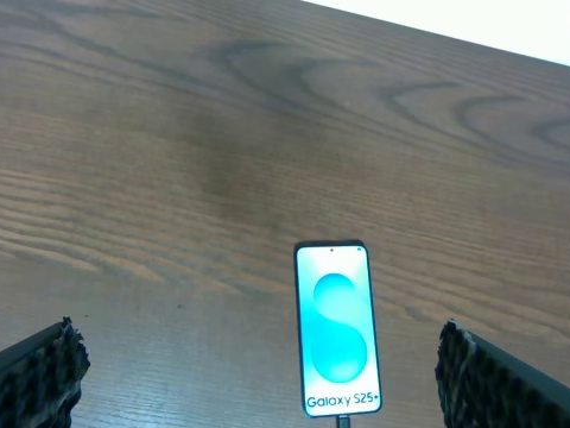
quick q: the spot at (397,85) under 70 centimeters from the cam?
Yes.

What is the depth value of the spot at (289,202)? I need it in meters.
0.399 meters.

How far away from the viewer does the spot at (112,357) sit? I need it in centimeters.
33.3 centimeters.

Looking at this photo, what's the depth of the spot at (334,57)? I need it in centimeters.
45.1 centimeters.

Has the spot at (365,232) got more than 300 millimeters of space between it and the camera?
Yes.

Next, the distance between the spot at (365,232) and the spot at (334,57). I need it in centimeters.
20.7 centimeters.

